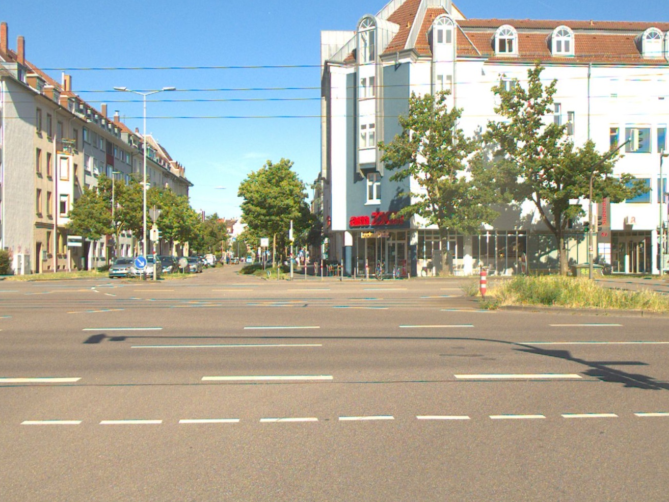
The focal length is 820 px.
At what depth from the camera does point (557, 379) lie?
9.52 m

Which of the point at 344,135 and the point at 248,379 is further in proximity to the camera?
the point at 344,135

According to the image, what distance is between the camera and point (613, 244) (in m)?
59.4

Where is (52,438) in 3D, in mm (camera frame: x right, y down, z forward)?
(-2304, 1457, 6808)

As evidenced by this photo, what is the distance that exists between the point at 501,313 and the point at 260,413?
38.2 ft

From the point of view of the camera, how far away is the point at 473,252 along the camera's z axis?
5539cm

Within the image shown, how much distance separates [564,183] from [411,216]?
9.74 meters

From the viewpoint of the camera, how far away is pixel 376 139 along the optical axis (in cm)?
5383

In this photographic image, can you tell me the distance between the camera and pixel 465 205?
4585cm

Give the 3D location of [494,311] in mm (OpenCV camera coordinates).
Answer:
(3761, 1337, 19178)

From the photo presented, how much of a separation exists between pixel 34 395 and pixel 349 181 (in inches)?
1884

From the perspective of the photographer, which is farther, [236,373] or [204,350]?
[204,350]

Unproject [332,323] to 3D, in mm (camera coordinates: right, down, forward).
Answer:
(-35, 1400, 16730)

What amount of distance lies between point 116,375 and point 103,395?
4.43ft

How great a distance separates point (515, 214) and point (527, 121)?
6616 millimetres

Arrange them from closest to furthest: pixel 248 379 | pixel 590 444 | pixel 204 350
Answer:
pixel 590 444
pixel 248 379
pixel 204 350

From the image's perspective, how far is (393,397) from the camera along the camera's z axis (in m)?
8.40

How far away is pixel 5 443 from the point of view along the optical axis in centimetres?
666

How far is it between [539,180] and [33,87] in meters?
44.1

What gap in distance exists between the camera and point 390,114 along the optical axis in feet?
176

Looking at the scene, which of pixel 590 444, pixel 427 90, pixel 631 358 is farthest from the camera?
pixel 427 90

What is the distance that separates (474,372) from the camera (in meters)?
10.0

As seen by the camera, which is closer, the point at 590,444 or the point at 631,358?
the point at 590,444
